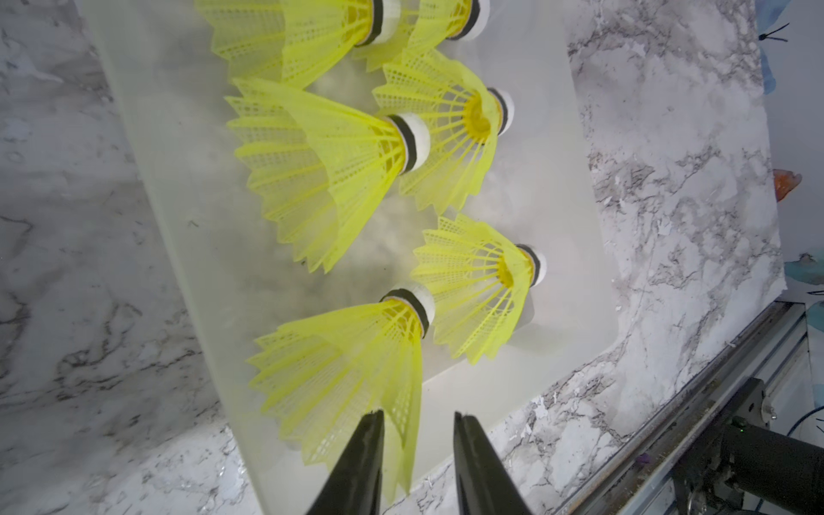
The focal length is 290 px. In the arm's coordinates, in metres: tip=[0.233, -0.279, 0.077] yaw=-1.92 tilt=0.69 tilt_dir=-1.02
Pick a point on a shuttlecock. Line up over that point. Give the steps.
Shuttlecock: at (479, 272)
Where the gripper would land: (363, 372)
Gap right in the image ≈ 0.051 m
Gap up in the image ≈ 0.048 m
Image right, in the arm's axes = (cos(yaw), sin(yaw)) = (cos(-1.92), sin(-1.92)) = (-0.342, -0.940)
Image up, in the arm's axes = (-sin(yaw), cos(yaw)) = (0.940, -0.342)
Move = gap right × image right + gap up × image up = 0.051 × (-0.342, -0.940) + 0.048 × (0.940, -0.342) = (0.028, -0.064) m
New position = tip + move = (0.233, -0.279) + (0.028, -0.064) = (0.261, -0.343) m
Length of the move = √(0.028² + (-0.064)²) = 0.070 m
Lined up before the move (within 0.02 m)? 0.070 ≥ 0.02, so no
